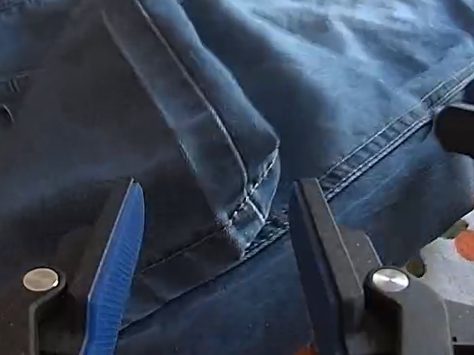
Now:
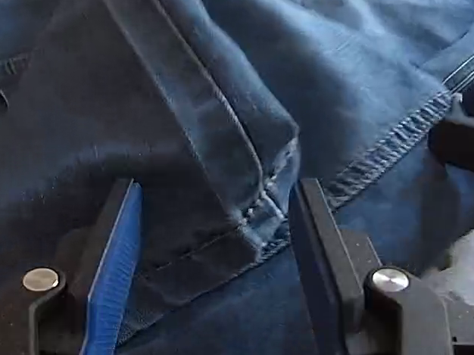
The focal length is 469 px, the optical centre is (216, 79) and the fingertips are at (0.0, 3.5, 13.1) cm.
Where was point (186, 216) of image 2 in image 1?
[178, 218]
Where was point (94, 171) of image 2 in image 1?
[95, 176]
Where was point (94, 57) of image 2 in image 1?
[95, 75]
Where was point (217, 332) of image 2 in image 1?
[205, 325]
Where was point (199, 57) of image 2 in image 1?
[192, 77]
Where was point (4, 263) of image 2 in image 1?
[7, 263]
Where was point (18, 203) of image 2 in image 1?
[21, 208]
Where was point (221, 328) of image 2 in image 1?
[209, 320]
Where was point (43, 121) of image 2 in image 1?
[47, 132]
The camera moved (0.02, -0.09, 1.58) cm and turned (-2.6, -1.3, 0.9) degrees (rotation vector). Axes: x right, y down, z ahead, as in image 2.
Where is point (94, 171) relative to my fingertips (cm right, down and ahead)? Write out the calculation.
Match in image 1: (95, 176)
Lens distortion: too large to triangulate
Depth ≈ 12.9 cm
Right of the camera ≈ -3.5 cm
Down from the camera ≈ 2.6 cm
Offset = (right, down, depth) − fingertips = (-3.5, 2.6, 12.9) − (0.0, 3.5, 13.1) = (-3.5, -0.9, -0.2) cm
Would closing now pinch that exact spot? maybe
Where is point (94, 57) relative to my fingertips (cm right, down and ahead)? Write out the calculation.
Match in image 1: (95, 75)
Lens distortion: small
Without the rotation = (95, 75) rotated by (2.6, 1.3, -0.9) degrees = (106, 56)
Disparity in x = 106 − 94 = 12 px
Pixels from centre = 106 − 216 = -110 px
Depth = (focal length × move right − pixels from centre × move ahead) ÷ disparity = (469 × 0.02 − (-110) × 1.58) ÷ 12 = (9.38 − (-173.8)) ÷ 12 = 183.18 ÷ 12 = 15.3 cm
Right of the camera = (x − centre x) × depth ÷ focal length = (94 − 216) × 15.3 ÷ 469 = -4.0 cm
Down from the camera = (y − centre y) × depth ÷ focal length = (57 − 79) × 15.3 ÷ 469 = -0.7 cm
Offset = (right, down, depth) − fingertips = (-4.0, -0.7, 15.3) − (0.0, 3.5, 13.1) = (-4.0, -4.2, 2.2) cm
Would closing now pinch that exact spot? no
